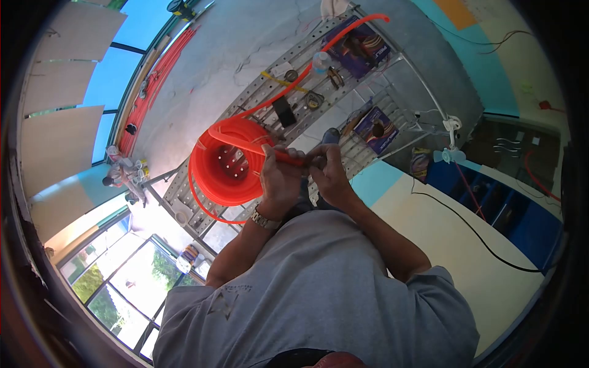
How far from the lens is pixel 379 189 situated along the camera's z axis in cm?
165.3

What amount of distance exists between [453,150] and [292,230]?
1.078m

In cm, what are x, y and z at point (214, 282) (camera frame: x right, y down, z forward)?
(-17.5, 22.5, 38.0)

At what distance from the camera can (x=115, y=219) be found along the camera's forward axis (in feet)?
9.265

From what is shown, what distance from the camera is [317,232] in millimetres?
360

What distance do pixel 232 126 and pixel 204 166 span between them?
0.732 ft

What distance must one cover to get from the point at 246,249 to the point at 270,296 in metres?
0.184

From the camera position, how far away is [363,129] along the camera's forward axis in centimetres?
118.8

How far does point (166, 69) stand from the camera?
2328 millimetres

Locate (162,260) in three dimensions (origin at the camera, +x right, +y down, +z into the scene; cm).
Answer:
(-288.9, 168.6, 335.2)

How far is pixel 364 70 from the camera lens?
2.346 feet

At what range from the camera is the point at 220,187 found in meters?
0.839

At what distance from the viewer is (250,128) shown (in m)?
0.818

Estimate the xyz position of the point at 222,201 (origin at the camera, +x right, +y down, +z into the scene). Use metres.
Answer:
(-0.308, 0.069, 0.845)

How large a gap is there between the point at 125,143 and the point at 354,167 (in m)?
4.146

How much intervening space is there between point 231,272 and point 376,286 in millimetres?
316

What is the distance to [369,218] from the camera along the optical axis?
1.222 ft
